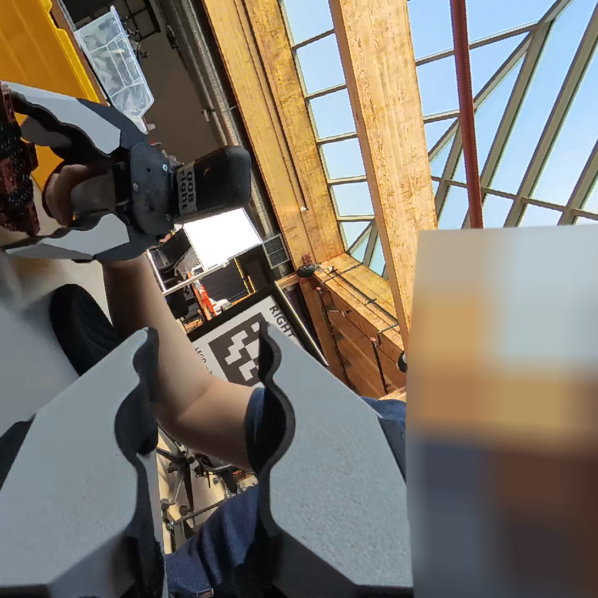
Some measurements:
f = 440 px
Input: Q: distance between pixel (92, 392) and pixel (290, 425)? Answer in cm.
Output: Straight line: 4.6cm.
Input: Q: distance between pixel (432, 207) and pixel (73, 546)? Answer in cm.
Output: Straight line: 562.5cm.
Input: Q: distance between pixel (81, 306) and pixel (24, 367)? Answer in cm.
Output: Straight line: 13.7cm.
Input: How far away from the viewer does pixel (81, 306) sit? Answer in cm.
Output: It's 39.2cm away.
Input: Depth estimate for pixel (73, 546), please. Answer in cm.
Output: It's roughly 5.7cm from the lens.
